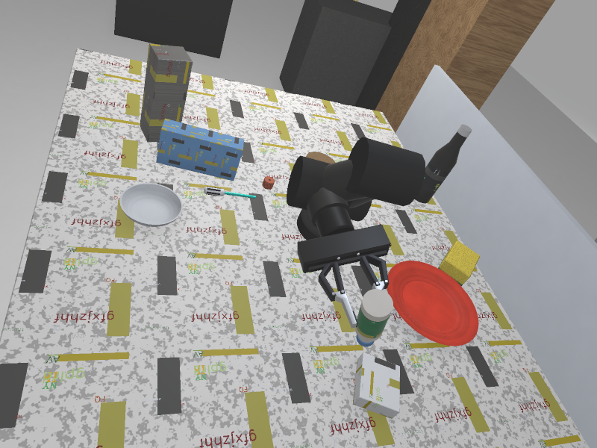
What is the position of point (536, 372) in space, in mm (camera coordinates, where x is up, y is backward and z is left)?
(-306, -899, -488)

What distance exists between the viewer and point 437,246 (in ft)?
3.587

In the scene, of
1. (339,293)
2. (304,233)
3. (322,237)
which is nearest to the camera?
(339,293)

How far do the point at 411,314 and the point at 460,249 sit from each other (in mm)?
261

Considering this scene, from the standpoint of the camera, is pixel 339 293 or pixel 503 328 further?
pixel 503 328

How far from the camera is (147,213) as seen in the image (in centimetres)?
84.3

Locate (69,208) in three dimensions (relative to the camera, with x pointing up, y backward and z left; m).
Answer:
(0.028, -0.794, 0.415)

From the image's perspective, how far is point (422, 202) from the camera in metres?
1.213

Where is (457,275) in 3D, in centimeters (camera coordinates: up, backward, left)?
(-11.7, -100.3, -36.5)

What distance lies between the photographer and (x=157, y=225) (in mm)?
804

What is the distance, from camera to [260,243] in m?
0.893

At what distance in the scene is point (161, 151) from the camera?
3.084ft

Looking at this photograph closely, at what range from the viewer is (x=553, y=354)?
100.1 centimetres

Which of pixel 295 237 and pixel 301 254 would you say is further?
pixel 295 237

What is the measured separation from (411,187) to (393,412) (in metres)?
0.362

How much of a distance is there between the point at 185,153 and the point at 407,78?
167.0 cm

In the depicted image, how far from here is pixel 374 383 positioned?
0.718 m

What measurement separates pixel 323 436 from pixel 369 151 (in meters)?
0.439

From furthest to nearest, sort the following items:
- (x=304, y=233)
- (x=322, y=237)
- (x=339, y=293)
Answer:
(x=304, y=233) → (x=322, y=237) → (x=339, y=293)

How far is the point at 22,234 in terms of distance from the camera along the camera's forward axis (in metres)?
1.668

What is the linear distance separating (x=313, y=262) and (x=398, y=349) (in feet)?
0.865

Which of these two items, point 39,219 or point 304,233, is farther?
point 304,233

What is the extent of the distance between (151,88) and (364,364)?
27.53 inches
